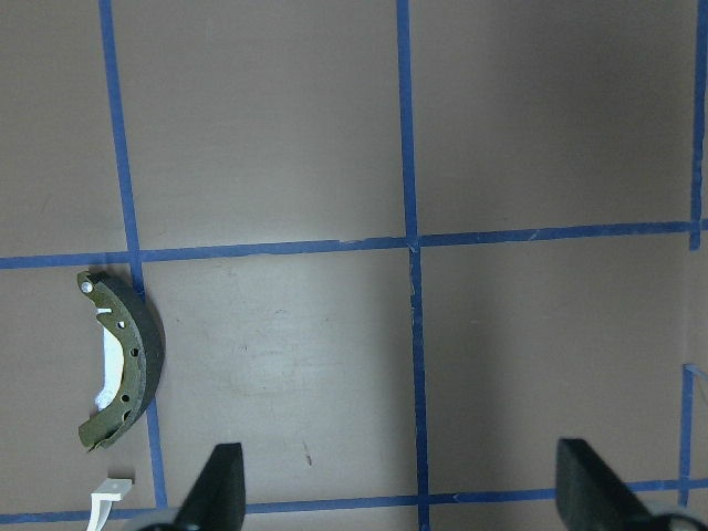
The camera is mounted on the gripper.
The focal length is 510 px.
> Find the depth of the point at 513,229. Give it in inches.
17.3 inches
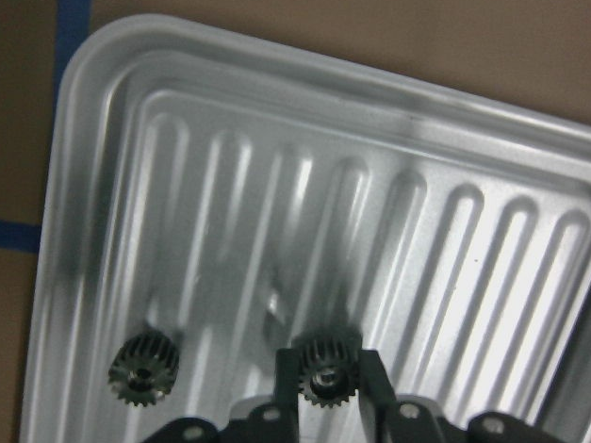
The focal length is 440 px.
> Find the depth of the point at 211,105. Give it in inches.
5.5 inches
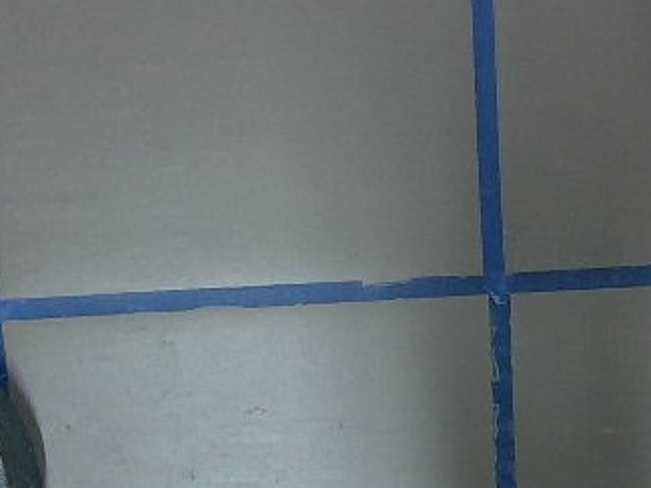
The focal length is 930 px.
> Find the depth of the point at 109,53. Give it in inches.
17.4 inches
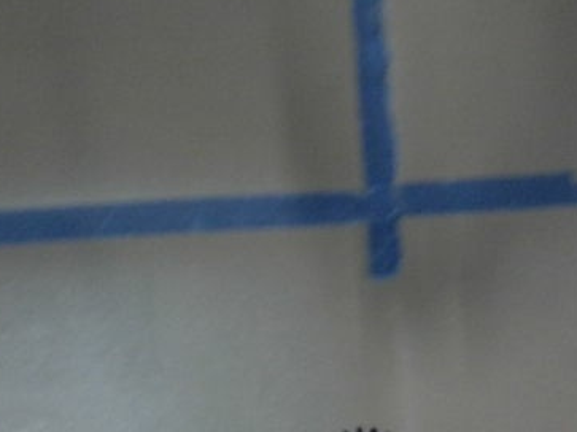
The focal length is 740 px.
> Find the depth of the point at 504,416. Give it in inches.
8.6 inches
